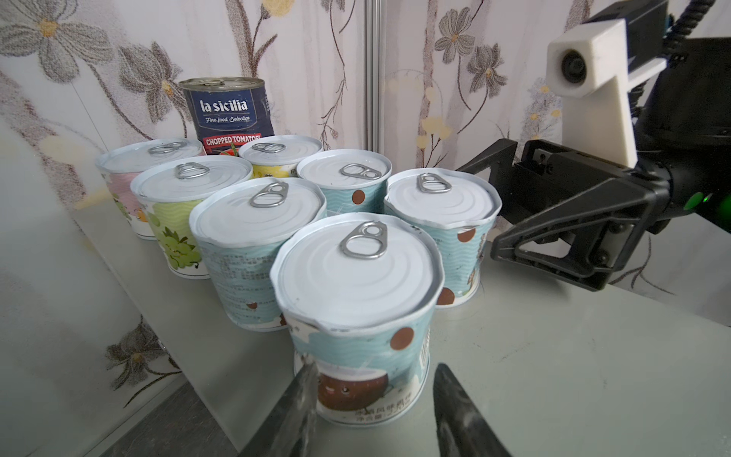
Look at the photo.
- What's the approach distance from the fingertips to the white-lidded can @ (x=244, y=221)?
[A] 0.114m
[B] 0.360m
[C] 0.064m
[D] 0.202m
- C
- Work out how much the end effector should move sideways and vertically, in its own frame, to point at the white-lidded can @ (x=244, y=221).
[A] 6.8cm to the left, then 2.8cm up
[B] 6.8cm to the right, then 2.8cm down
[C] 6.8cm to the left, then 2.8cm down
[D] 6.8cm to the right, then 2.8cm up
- A
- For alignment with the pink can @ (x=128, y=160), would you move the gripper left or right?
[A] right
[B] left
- B
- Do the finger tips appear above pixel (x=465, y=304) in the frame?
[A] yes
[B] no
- B
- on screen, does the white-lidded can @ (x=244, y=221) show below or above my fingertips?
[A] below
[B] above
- B
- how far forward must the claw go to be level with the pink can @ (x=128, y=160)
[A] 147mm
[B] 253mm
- A
